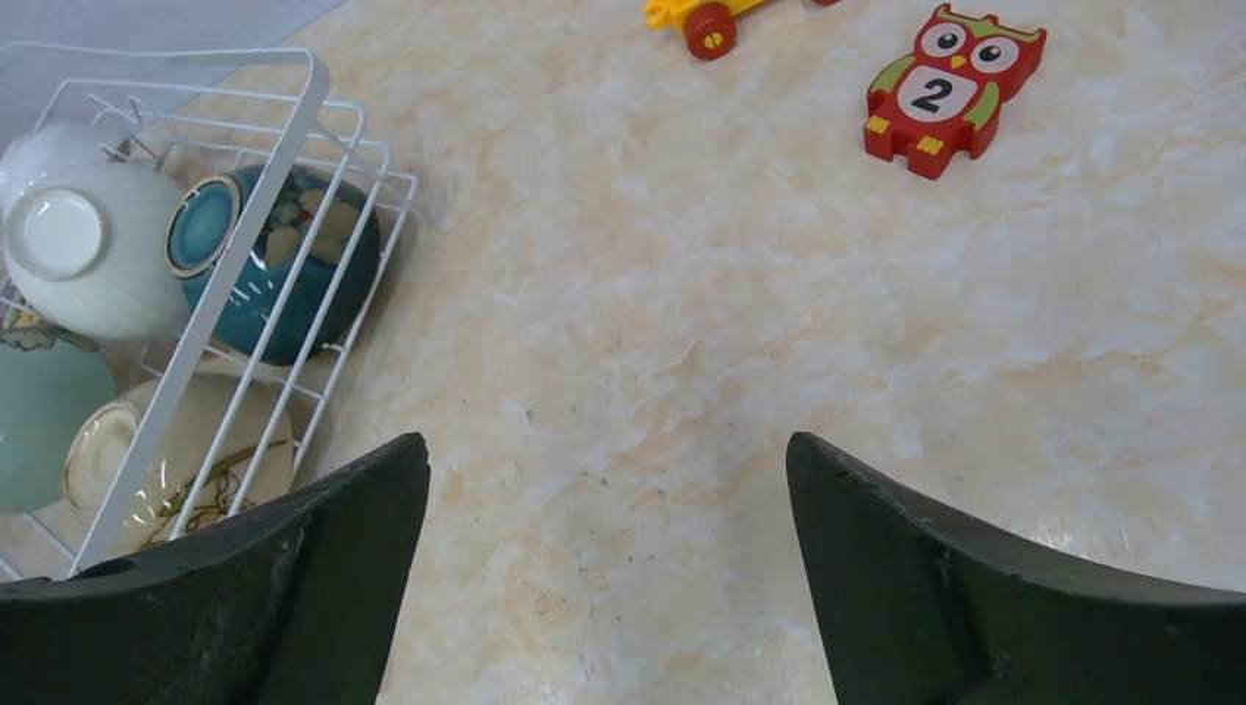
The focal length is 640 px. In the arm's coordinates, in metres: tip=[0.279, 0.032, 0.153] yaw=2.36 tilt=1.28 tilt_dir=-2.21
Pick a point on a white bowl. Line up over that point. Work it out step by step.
White bowl: pixel (88, 221)
Where the gripper would land: (753, 517)
Gap right in the image ≈ -0.351 m
Gap up in the image ≈ 0.172 m
Image right, in the arm's axes = (cos(yaw), sin(yaw)) = (cos(2.36), sin(2.36)) = (-0.710, 0.704)
Image up, in the arm's axes = (-sin(yaw), cos(yaw)) = (-0.704, -0.710)
Move = gap right × image right + gap up × image up = -0.351 × (-0.710, 0.704) + 0.172 × (-0.704, -0.710) = (0.128, -0.369) m
Target = tip + move = (0.279, 0.032) + (0.128, -0.369) = (0.407, -0.337) m
Distance to move = √(0.128² + (-0.369)²) = 0.391 m
Lined up already (within 0.02 m)? 0.391 ≥ 0.02, so no
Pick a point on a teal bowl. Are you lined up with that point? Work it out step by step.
Teal bowl: pixel (58, 385)
Where the gripper would land: (753, 517)
Gap right in the image ≈ -0.390 m
Gap up in the image ≈ 0.085 m
Image right, in the arm's axes = (cos(yaw), sin(yaw)) = (cos(2.36), sin(2.36)) = (-0.710, 0.704)
Image up, in the arm's axes = (-sin(yaw), cos(yaw)) = (-0.704, -0.710)
Move = gap right × image right + gap up × image up = -0.390 × (-0.710, 0.704) + 0.085 × (-0.704, -0.710) = (0.217, -0.335) m
Target = tip + move = (0.279, 0.032) + (0.217, -0.335) = (0.496, -0.303) m
Distance to move = √(0.217² + (-0.335)²) = 0.399 m
Lined up (within 0.02 m)? 0.399 ≥ 0.02, so no
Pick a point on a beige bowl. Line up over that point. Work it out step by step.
Beige bowl: pixel (102, 444)
Where the gripper would land: (753, 517)
Gap right in the image ≈ -0.312 m
Gap up in the image ≈ 0.041 m
Image right, in the arm's axes = (cos(yaw), sin(yaw)) = (cos(2.36), sin(2.36)) = (-0.710, 0.704)
Image up, in the arm's axes = (-sin(yaw), cos(yaw)) = (-0.704, -0.710)
Move = gap right × image right + gap up × image up = -0.312 × (-0.710, 0.704) + 0.041 × (-0.704, -0.710) = (0.193, -0.249) m
Target = tip + move = (0.279, 0.032) + (0.193, -0.249) = (0.472, -0.217) m
Distance to move = √(0.193² + (-0.249)²) = 0.315 m
Lined up already (within 0.02 m)? 0.315 ≥ 0.02, so no
